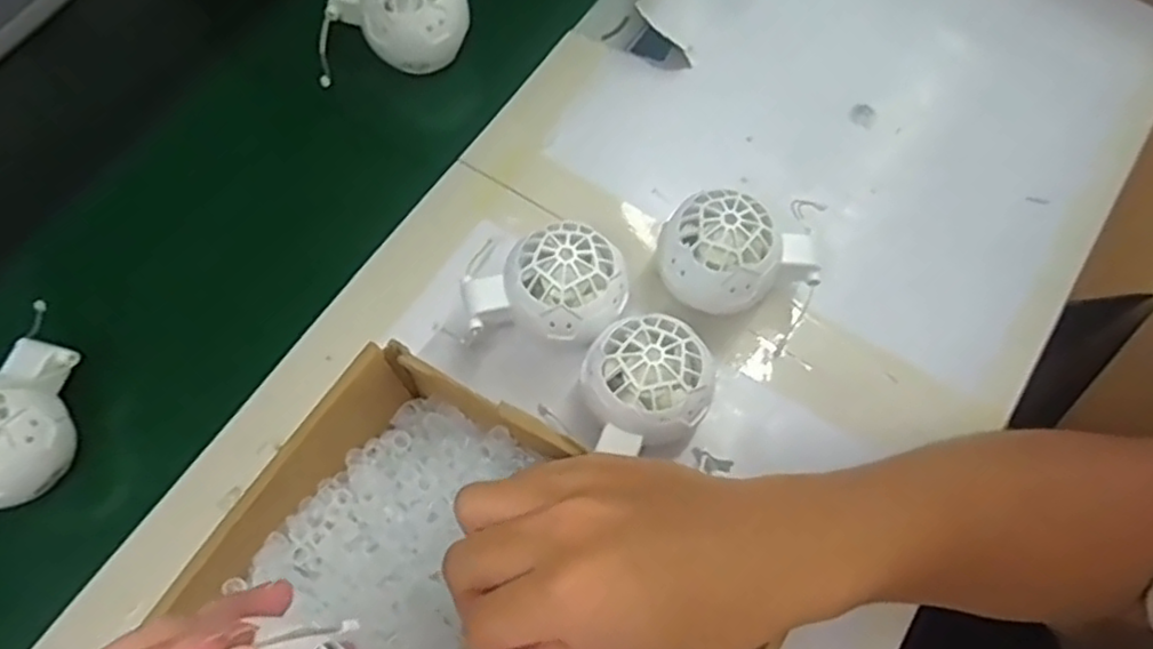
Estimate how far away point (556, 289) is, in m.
0.348
